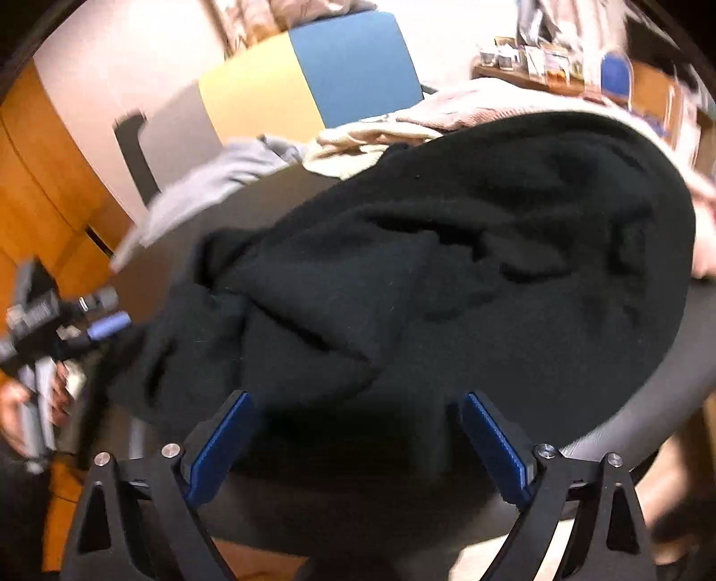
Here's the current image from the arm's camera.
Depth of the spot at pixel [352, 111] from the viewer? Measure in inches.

About 30.7 in.

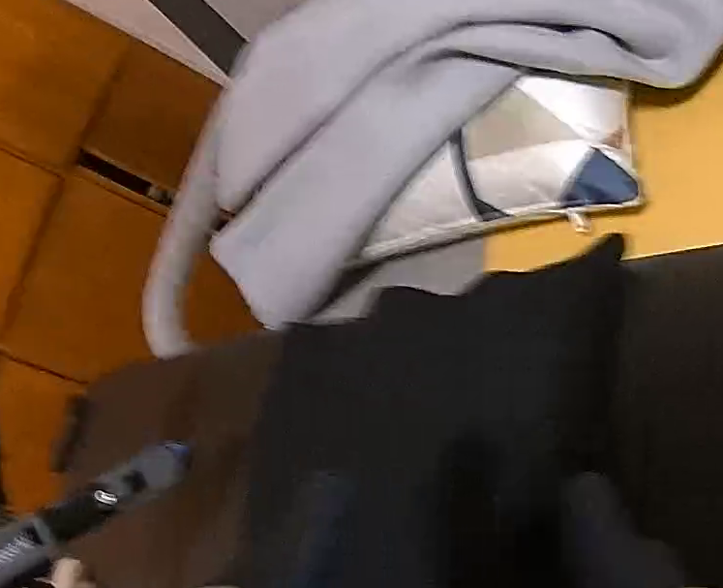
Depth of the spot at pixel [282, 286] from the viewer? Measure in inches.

About 25.2 in.

